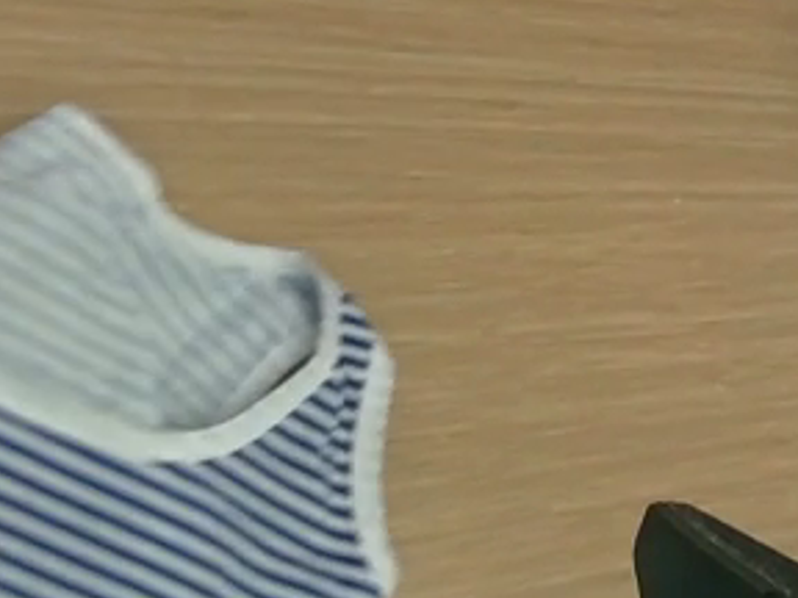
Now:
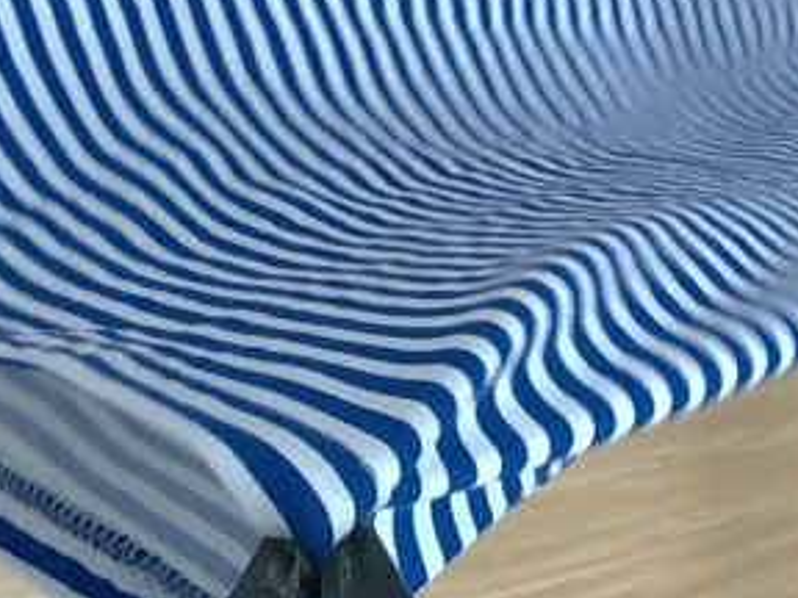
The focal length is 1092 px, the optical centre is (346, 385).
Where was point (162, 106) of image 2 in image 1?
out of view
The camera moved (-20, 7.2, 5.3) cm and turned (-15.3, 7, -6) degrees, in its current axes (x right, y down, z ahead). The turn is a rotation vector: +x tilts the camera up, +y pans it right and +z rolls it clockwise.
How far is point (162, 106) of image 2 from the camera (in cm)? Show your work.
Same point in image 1: out of view, so can't triangulate
Estimated depth ≈ 29.9 cm
